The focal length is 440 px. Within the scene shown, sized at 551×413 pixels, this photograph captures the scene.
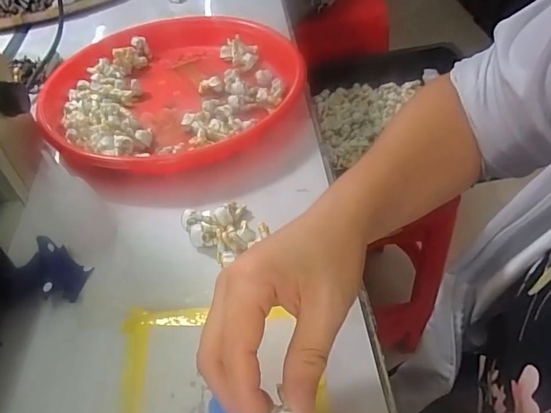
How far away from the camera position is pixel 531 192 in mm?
276

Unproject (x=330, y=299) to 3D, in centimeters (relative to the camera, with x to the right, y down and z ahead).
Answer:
(2.5, 4.4, 20.7)

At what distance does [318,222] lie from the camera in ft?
0.78

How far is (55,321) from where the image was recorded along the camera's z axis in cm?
32.2

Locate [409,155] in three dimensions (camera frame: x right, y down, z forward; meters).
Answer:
(0.092, -0.034, 0.321)

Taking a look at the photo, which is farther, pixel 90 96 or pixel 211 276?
pixel 90 96

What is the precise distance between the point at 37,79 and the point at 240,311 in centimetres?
53.9

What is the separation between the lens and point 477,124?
0.34m

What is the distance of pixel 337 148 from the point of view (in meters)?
0.75

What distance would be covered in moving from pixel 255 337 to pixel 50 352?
0.670 ft

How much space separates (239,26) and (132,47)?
5.62 inches

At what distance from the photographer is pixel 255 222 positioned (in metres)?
0.39

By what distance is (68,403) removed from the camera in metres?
0.29

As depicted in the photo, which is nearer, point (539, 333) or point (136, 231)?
point (539, 333)

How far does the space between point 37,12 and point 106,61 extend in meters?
0.26

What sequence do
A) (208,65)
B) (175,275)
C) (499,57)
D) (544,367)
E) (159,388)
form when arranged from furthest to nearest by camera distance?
1. (208,65)
2. (175,275)
3. (499,57)
4. (159,388)
5. (544,367)

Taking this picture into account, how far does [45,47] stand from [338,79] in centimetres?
53.2

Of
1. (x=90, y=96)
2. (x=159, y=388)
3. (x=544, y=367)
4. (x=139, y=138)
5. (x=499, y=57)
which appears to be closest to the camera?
(x=544, y=367)

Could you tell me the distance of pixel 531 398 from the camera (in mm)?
240

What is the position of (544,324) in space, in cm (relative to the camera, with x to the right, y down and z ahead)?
(13.9, 6.3, 24.0)

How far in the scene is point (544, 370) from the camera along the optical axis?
0.23 m

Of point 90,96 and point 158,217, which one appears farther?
point 90,96

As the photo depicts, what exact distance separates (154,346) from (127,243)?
112 millimetres
